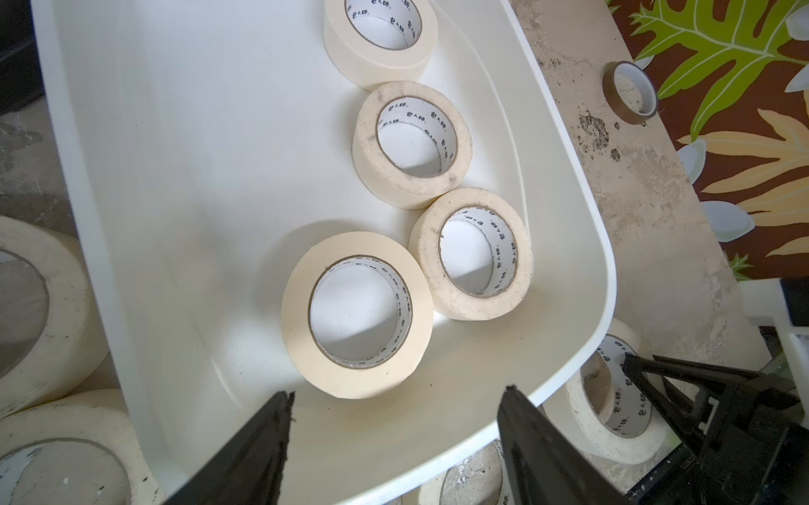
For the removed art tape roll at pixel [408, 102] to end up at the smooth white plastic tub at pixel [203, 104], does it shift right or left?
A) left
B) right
A)
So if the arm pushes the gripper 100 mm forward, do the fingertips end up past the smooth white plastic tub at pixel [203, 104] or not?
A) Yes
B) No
B)
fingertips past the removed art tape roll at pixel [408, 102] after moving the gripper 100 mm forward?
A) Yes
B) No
B)
